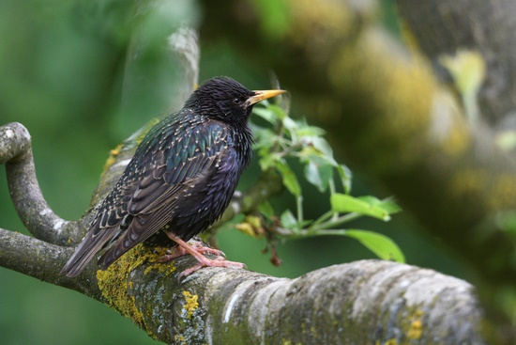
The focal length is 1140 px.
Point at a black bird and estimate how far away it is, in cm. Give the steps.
Location: (177, 177)
Edges: (72, 276), (265, 90)
Size in the image = sqrt((265 - 72)^2 + (276 - 90)^2) = 268 px
Actual size ≈ 17.7 cm
Distance from the camera = focal length * actual size / size in the image = 1140 * 17.7 / 268 = 75.3 cm
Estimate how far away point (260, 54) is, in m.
0.37
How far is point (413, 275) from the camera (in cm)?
48.4
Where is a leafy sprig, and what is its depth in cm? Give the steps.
Location: (317, 175)
Edges: (251, 124), (400, 261)
Size in the image = sqrt((400 - 251)^2 + (261 - 124)^2) = 202 px
Actual size ≈ 14.2 cm
Distance from the camera = focal length * actual size / size in the image = 1140 * 14.2 / 202 = 80.1 cm
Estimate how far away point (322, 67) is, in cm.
37.1
